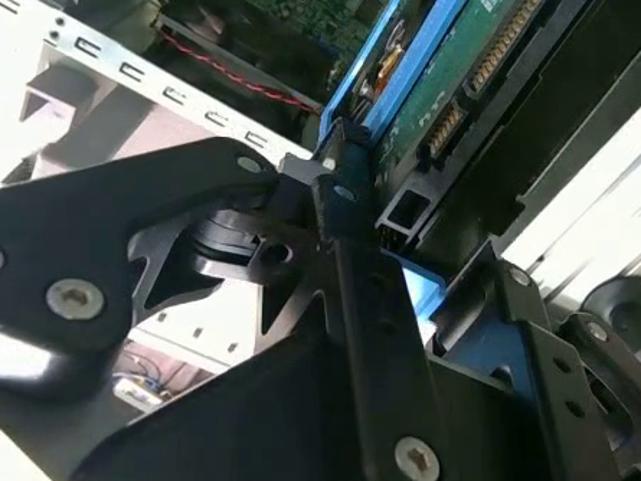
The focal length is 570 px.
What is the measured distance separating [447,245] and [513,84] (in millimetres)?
37

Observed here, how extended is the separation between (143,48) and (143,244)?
0.799ft

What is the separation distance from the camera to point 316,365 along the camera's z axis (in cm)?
8.1

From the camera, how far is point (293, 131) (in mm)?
293

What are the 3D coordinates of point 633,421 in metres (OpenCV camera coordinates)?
(0.057, 0.033, 0.100)

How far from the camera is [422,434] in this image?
68 millimetres

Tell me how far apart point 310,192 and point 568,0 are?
0.061 metres

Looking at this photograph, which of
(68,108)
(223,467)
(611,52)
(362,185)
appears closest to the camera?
(223,467)

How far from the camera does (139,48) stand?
11.25 inches

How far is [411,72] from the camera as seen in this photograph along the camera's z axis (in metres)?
0.138

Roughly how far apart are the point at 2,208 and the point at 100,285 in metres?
0.017

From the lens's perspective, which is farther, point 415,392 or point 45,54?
point 45,54

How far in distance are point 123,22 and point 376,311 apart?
0.286 m

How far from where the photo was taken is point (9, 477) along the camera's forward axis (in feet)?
0.213

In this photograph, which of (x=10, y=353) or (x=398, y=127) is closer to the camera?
(x=10, y=353)

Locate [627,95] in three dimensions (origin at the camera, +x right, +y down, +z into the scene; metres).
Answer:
(0.147, -0.069, 0.259)

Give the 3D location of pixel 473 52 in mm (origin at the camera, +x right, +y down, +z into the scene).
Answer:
(31, -39, 114)

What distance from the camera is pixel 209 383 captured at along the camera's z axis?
0.236 ft

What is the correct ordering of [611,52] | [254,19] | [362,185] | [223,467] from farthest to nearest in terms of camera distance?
[254,19] > [362,185] > [611,52] > [223,467]

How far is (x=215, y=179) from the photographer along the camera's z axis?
0.104 metres

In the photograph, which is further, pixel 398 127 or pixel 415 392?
pixel 398 127

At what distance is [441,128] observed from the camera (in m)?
0.117

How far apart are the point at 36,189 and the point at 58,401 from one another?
0.030m
